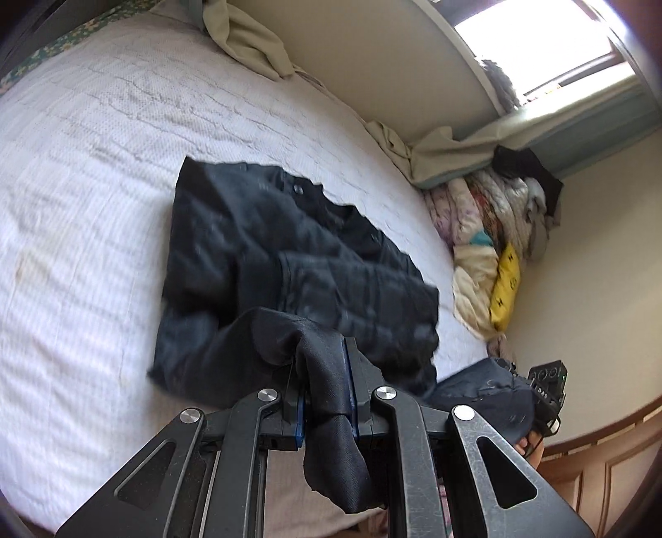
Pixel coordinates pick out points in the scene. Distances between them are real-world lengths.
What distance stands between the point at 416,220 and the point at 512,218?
1.395 feet

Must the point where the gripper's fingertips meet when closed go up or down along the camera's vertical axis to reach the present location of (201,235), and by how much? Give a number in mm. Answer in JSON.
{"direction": "up", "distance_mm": 78}

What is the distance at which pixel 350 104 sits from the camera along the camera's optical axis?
79.9cm

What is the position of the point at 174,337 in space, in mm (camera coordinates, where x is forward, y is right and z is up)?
(194, -131, -50)

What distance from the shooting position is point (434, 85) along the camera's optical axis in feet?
2.221

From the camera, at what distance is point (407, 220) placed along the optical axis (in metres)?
0.706

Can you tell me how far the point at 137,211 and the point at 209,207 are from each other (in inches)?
4.12

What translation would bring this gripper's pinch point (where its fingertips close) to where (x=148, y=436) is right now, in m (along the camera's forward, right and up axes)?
(0.027, -0.158, -0.106)

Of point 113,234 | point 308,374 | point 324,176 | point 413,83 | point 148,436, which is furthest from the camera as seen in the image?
point 413,83

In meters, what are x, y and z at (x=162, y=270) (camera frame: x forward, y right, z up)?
(0.233, -0.171, 0.012)

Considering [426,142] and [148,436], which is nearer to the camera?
[148,436]

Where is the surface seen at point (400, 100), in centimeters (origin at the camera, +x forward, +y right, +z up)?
(76.2, 29.8, 69.0)

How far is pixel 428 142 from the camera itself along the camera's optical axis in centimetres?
85.7

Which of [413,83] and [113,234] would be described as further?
[413,83]

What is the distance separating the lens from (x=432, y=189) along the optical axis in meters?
0.920

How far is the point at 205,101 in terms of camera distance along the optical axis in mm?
355

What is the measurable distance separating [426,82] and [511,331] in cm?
112.0

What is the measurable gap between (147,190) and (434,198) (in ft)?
3.164

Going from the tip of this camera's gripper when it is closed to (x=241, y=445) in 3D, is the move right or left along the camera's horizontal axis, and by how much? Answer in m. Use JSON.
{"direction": "left", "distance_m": 0.021}

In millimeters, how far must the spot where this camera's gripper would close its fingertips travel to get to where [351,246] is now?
339

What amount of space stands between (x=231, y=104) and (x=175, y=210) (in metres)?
0.332

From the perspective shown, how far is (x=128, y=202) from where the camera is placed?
22.4 cm

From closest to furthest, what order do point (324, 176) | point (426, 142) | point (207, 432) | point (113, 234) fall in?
point (207, 432), point (113, 234), point (324, 176), point (426, 142)

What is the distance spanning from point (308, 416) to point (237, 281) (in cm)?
16.6

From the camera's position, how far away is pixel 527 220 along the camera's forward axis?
74.2cm

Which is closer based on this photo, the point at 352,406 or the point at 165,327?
the point at 352,406

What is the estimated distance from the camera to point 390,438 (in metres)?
0.062
